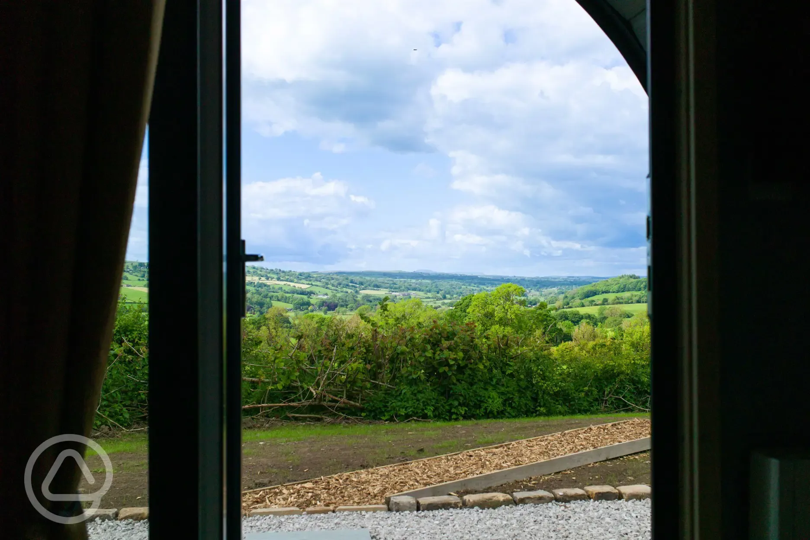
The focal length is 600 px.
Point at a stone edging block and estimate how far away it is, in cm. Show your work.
Position in the image: (276, 512)
Endpoints: (248, 512), (303, 511)
Apparent size = sqrt((303 - 248)^2 + (512 - 511)^2) = 55 px
Physical size ≈ 38.0 cm
Depth = focal length * physical size / apparent size = 600 * 38.0 / 55 = 414.5 cm
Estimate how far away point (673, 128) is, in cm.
194.3
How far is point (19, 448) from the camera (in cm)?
179.0
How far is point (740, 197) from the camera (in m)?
1.928
